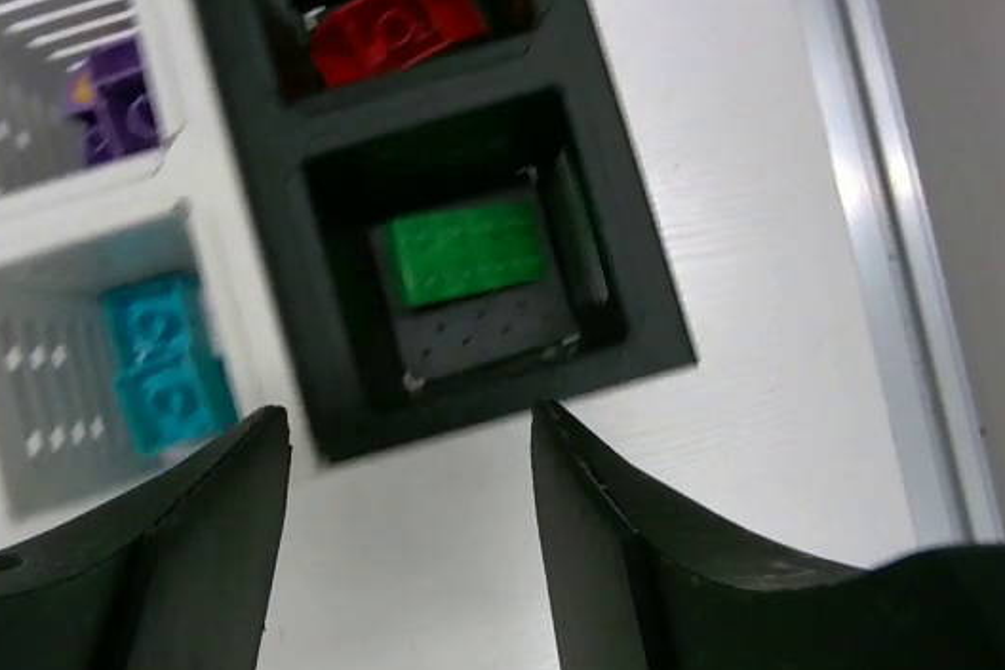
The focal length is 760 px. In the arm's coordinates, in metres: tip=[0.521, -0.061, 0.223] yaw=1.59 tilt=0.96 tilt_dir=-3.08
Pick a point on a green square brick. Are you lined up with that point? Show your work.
Green square brick: pixel (455, 254)
Where the gripper would land if lowered vertically: (431, 408)
Error right in the image ≈ 0.005 m
Error up in the image ≈ 0.054 m
Image right, in the arm's axes = (cos(yaw), sin(yaw)) = (cos(1.59), sin(1.59)) = (-0.019, 1.000)
Image up, in the arm's axes = (-sin(yaw), cos(yaw)) = (-1.000, -0.019)
Move = error right × image right + error up × image up = 0.005 × (-0.019, 1.000) + 0.054 × (-1.000, -0.019) = (-0.054, 0.004) m
New position = tip + move = (0.521, -0.061) + (-0.054, 0.004) = (0.467, -0.057) m
Distance to move = √((-0.054)² + 0.004²) = 0.054 m
Lined up (within 0.02 m)? 0.054 ≥ 0.02, so no
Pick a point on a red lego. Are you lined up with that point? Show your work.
Red lego: pixel (421, 12)
Where the gripper would land if lowered vertically: (431, 408)
Error right in the image ≈ -0.006 m
Error up in the image ≈ 0.144 m
Image right, in the arm's axes = (cos(yaw), sin(yaw)) = (cos(1.59), sin(1.59)) = (-0.019, 1.000)
Image up, in the arm's axes = (-sin(yaw), cos(yaw)) = (-1.000, -0.019)
Move = error right × image right + error up × image up = -0.006 × (-0.019, 1.000) + 0.144 × (-1.000, -0.019) = (-0.144, -0.009) m
New position = tip + move = (0.521, -0.061) + (-0.144, -0.009) = (0.377, -0.070) m
Distance to move = √((-0.144)² + (-0.009)²) = 0.144 m
Lined up (within 0.02 m)? 0.144 ≥ 0.02, so no
